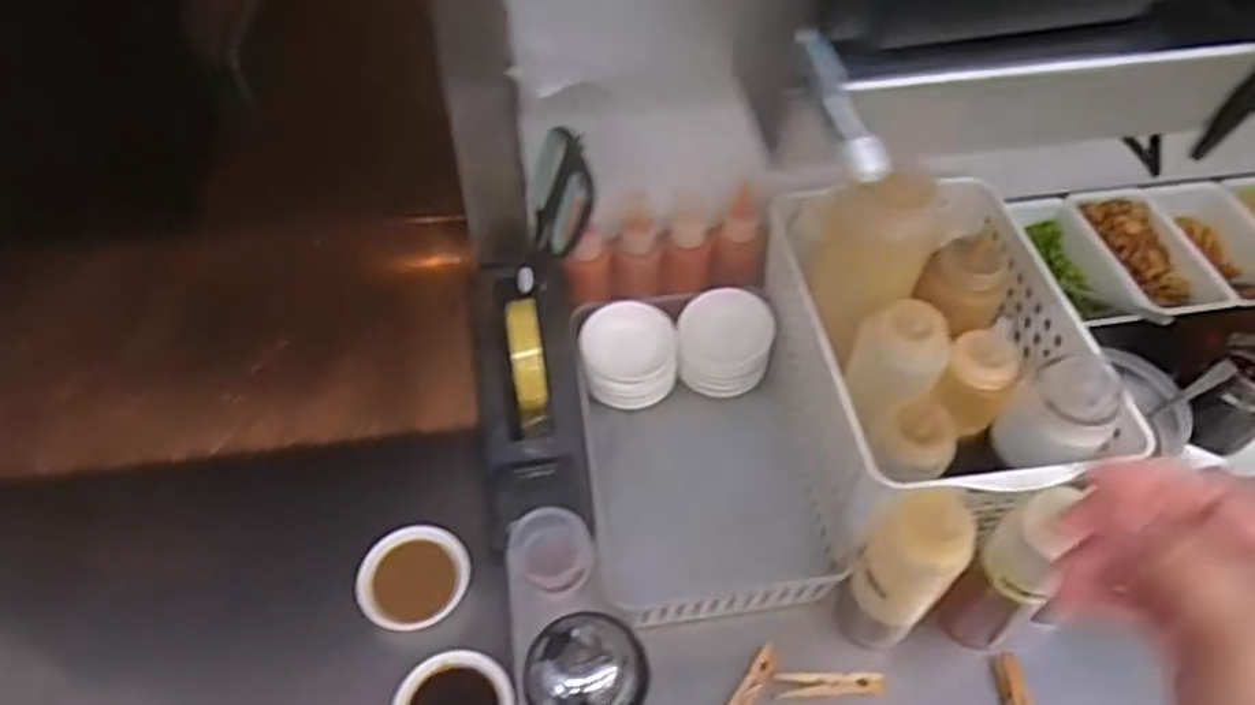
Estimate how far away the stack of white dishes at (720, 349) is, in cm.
66.4
